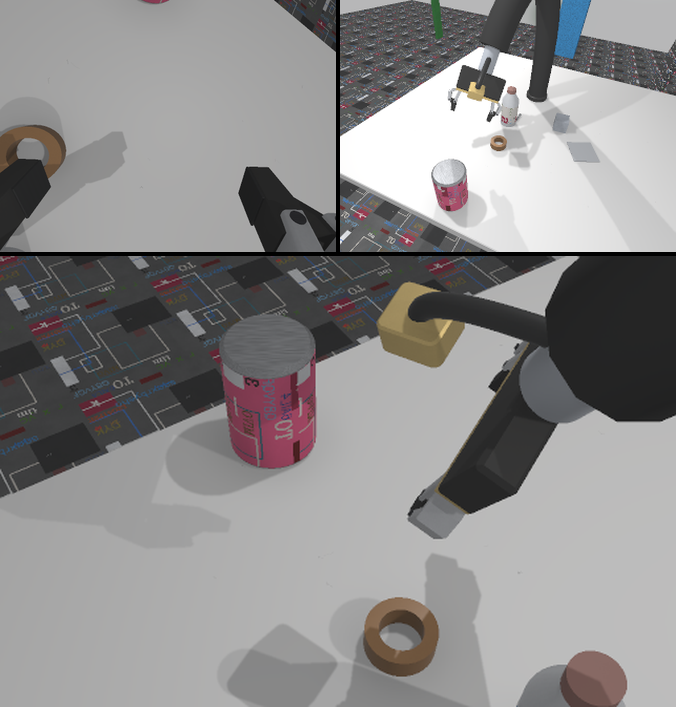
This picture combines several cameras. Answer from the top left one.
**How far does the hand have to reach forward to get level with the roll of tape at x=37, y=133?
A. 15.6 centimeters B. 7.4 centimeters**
B. 7.4 centimeters

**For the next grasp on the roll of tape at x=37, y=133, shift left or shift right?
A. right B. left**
B. left

